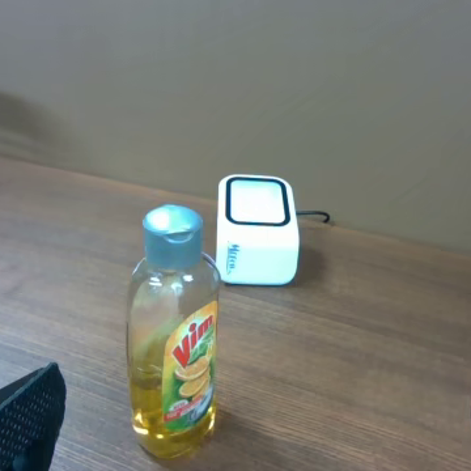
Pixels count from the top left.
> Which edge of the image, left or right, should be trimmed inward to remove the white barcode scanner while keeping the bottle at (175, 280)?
Right.
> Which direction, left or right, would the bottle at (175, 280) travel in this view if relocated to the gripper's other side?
Right.
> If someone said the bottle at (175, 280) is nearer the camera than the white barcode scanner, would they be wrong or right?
Right.
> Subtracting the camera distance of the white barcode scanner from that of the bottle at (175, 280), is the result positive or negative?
Negative.
